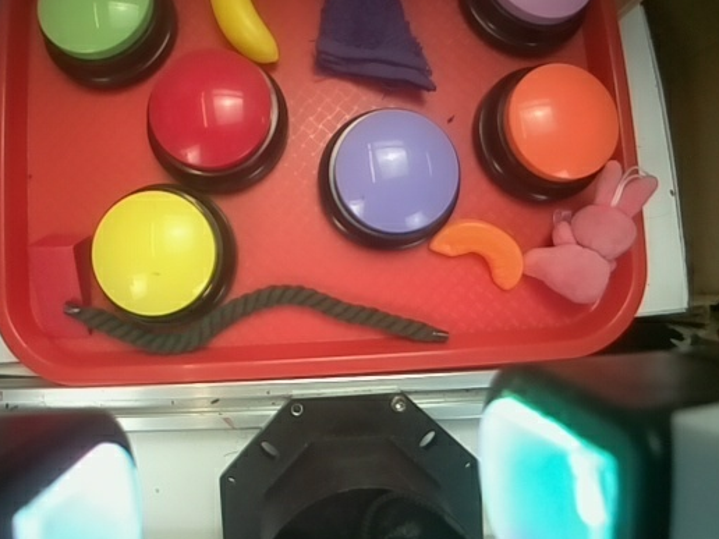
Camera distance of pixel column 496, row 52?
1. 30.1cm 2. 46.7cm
1
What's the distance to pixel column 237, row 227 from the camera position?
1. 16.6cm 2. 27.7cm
2
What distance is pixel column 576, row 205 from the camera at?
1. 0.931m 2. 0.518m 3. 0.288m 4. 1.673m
3
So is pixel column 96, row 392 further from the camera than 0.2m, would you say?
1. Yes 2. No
1
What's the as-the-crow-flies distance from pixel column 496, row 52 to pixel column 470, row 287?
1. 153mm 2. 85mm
1
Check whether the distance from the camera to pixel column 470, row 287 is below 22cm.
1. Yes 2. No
2
